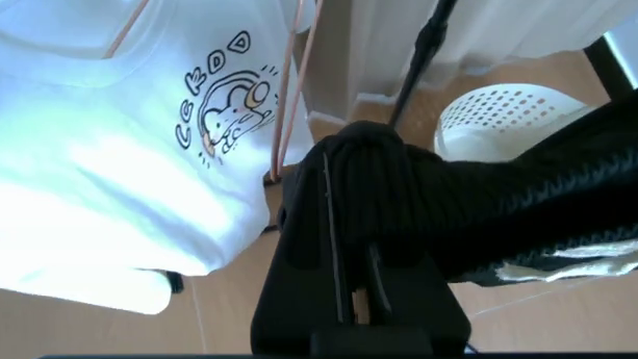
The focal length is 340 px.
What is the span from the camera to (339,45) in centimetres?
82.5

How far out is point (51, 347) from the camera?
1.139 meters

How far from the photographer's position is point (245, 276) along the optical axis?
116.8 cm

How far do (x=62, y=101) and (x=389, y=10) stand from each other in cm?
76.5

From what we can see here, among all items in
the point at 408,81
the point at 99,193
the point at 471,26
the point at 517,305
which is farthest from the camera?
the point at 517,305

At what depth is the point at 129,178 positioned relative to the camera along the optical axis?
32.9 cm

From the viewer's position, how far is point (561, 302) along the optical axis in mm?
1114

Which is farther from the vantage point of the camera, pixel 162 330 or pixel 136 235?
pixel 162 330

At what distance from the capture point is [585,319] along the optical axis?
1.099 m

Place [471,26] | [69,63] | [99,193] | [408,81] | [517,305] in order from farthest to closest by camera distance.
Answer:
[517,305]
[471,26]
[408,81]
[99,193]
[69,63]

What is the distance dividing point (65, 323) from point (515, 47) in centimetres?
183.2

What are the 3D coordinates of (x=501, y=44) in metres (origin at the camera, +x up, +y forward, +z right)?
(0.447, 1.124, 0.600)

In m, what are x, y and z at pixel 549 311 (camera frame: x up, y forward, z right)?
(-0.431, 1.110, 0.749)

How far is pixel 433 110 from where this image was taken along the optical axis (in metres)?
1.295

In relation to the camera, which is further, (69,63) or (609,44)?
(609,44)

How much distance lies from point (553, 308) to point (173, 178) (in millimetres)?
1247

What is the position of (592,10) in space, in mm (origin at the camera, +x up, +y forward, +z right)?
(524, 1062, 850)

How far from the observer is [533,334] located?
109.3cm

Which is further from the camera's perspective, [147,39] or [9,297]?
[9,297]

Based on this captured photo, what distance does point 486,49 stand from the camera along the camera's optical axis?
112.3cm

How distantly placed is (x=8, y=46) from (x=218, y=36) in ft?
0.733

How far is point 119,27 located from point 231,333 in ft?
3.516

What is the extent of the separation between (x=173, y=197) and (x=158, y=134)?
0.288ft
